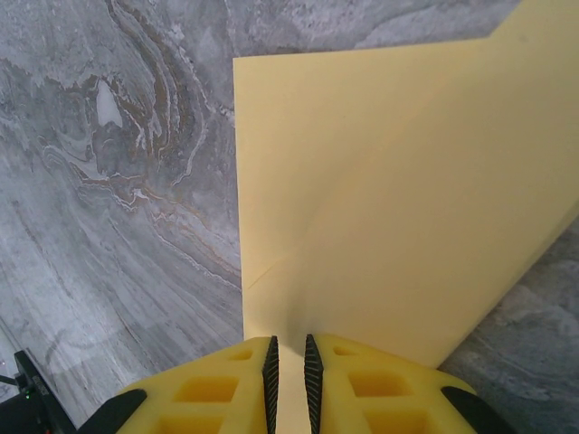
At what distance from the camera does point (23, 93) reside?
20.6cm

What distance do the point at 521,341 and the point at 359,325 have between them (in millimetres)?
32

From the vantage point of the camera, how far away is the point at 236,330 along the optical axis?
11.7 centimetres

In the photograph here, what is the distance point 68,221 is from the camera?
208 millimetres

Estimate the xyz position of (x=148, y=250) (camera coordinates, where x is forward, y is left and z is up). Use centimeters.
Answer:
(14.6, 5.9, -1.4)

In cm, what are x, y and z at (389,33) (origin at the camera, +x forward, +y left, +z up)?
(6.2, -1.7, 3.3)

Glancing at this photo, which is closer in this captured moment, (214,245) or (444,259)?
(444,259)

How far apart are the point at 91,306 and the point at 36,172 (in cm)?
9.5

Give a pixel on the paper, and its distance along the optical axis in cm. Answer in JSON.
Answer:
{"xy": [407, 181], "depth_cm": 6.5}

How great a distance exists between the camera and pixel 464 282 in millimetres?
63

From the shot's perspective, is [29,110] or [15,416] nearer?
[29,110]

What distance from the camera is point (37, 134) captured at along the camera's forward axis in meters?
0.21

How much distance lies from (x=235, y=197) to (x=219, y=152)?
0.01 metres

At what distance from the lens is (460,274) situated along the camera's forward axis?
0.06 meters

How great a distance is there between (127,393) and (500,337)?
67 millimetres

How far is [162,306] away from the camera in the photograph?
5.93 inches

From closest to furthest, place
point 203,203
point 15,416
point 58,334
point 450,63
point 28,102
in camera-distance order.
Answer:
point 450,63
point 203,203
point 28,102
point 58,334
point 15,416

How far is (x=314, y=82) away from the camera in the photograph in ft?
0.24
